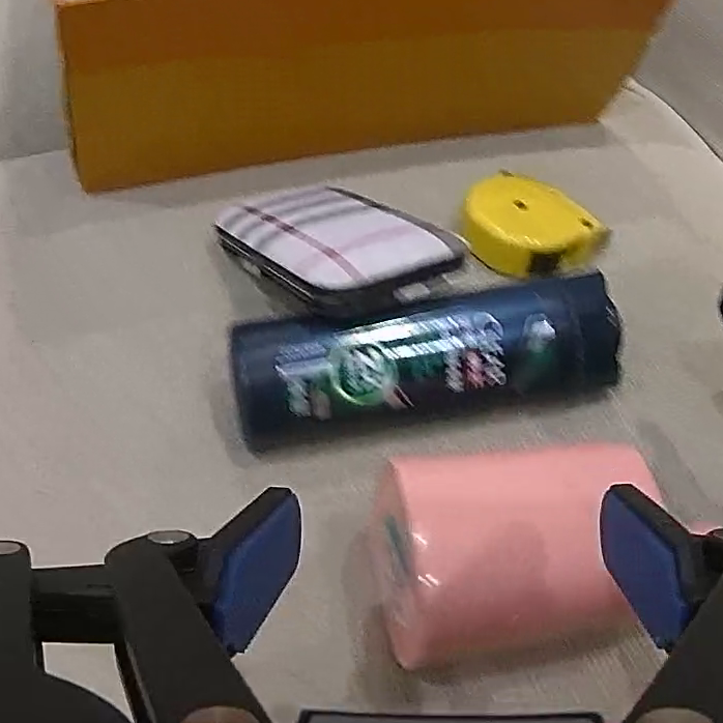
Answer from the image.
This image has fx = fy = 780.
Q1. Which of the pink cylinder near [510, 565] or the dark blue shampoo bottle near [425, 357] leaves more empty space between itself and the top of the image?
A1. the pink cylinder

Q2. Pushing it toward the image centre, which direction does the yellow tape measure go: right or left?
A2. left

